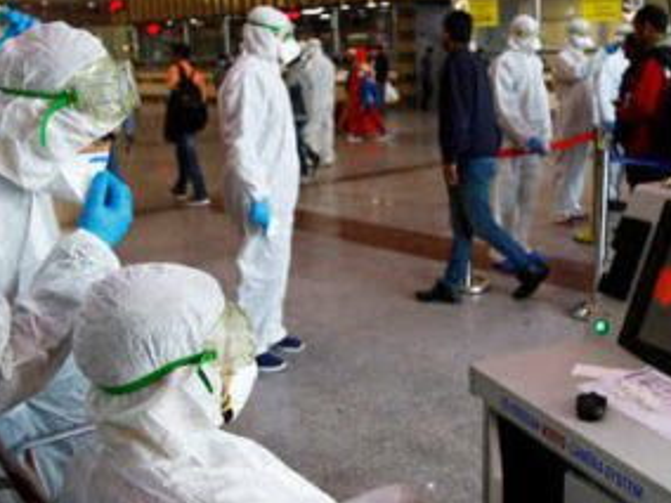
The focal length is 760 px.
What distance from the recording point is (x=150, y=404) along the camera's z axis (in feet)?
3.95

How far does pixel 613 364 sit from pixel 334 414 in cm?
181

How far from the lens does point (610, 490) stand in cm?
128

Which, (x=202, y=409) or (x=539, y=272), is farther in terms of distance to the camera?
(x=539, y=272)

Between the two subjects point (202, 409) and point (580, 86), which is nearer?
point (202, 409)

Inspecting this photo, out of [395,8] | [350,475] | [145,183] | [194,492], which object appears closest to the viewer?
[194,492]

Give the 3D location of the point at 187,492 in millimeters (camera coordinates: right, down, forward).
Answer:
(-211, 350, 1149)

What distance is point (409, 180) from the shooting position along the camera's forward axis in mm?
8573

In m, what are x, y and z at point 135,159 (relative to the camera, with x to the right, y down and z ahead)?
(-2.83, -1.34, 11.21)

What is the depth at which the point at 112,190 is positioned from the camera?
6.76ft

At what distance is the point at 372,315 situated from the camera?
440cm

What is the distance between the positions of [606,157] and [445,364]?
58.2 inches

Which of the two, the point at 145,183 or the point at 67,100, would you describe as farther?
the point at 145,183

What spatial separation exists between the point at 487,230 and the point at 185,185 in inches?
178

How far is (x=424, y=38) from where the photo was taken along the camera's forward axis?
16.7 m

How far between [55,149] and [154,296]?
59 cm

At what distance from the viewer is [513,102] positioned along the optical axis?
5.15m

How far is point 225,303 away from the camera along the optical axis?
1.32 meters

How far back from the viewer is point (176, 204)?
7738 millimetres

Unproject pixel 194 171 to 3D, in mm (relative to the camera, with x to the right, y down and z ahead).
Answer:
(-1380, -810, 7727)

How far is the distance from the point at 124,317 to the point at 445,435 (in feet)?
6.73

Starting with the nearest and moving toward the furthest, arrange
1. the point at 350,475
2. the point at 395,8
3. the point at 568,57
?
1. the point at 350,475
2. the point at 568,57
3. the point at 395,8

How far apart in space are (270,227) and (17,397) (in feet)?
7.01
